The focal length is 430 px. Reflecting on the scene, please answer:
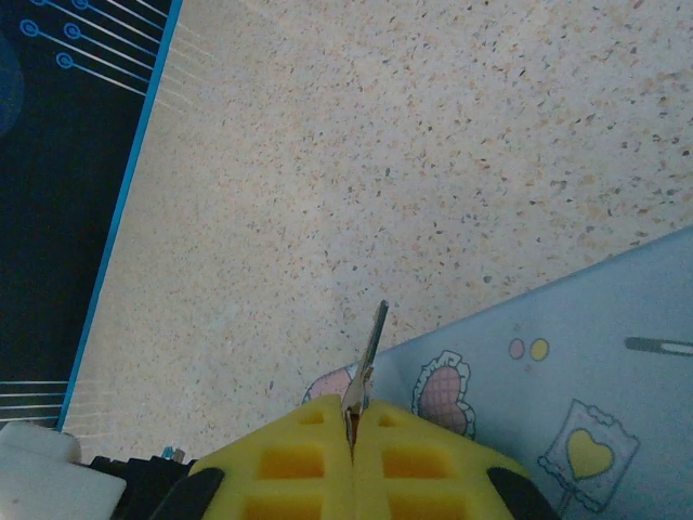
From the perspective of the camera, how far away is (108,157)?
1.903 ft

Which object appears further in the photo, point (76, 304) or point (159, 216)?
point (76, 304)

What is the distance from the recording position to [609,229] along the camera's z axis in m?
0.140

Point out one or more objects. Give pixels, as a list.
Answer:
- key [376, 332]

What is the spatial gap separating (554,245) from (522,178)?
3.0cm

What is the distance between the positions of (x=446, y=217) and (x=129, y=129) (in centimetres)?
55.7

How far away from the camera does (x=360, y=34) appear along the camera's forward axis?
0.833 feet

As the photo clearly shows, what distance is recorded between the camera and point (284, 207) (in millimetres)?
278

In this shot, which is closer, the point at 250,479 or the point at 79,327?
the point at 250,479

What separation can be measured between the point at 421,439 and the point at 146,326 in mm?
400

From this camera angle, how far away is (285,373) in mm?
247

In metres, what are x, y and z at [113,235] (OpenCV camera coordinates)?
(-0.328, -0.040, 0.589)

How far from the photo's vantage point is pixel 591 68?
0.153 metres

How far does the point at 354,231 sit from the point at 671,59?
0.474 feet

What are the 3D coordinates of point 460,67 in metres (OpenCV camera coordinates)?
(0.052, -0.091, 0.195)

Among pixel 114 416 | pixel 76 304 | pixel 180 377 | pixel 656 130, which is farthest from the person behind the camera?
pixel 76 304

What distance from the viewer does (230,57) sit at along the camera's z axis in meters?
0.383

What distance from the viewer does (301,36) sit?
30.1 centimetres
